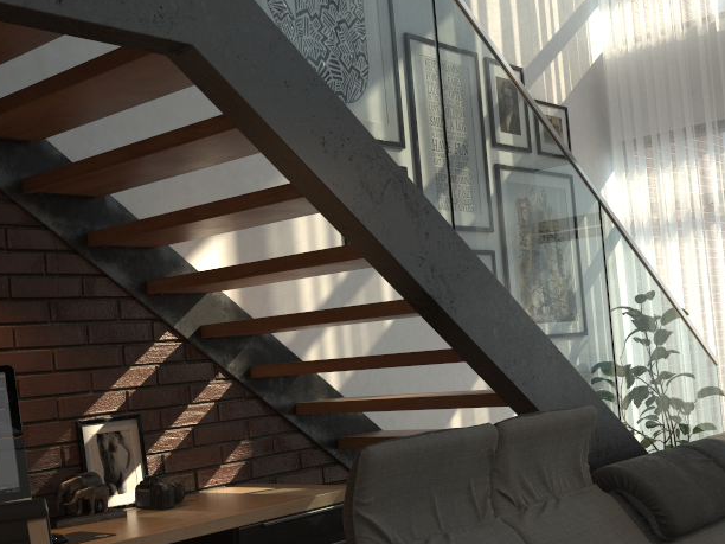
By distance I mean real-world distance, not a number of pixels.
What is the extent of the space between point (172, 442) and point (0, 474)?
34.0 inches

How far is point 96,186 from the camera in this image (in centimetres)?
353

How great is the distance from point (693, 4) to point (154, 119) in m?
4.08

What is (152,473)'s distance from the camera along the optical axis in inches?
150

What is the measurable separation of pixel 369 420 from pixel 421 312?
1.59 meters

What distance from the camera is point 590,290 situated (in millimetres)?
4129

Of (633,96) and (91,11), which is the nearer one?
(91,11)

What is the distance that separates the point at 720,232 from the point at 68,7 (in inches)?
198

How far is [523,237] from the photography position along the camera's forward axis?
3.78 meters

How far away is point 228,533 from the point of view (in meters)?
3.32

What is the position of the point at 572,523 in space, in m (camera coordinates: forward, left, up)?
(3.32, -0.66, -0.79)

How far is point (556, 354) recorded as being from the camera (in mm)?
3778

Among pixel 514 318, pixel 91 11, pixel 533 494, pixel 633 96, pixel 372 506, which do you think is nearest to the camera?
pixel 91 11

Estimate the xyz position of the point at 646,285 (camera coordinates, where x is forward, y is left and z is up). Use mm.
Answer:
(4527, -1199, -58)

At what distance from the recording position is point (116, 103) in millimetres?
3164

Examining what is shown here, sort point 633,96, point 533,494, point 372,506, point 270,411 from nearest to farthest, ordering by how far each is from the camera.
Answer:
1. point 372,506
2. point 533,494
3. point 270,411
4. point 633,96

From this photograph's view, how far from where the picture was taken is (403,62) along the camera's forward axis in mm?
3332

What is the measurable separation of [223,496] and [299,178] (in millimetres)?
1442

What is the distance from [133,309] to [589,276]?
69.0 inches

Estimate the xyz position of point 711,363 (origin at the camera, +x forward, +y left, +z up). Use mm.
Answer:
(4982, -1625, -429)

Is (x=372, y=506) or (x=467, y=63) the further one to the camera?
(x=467, y=63)

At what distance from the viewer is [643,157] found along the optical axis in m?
6.78

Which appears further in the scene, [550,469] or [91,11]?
[550,469]
